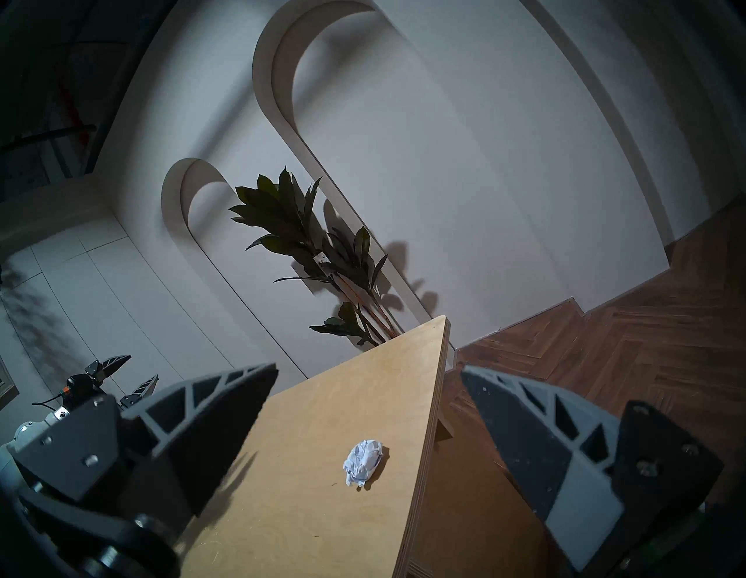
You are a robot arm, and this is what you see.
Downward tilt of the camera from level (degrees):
11
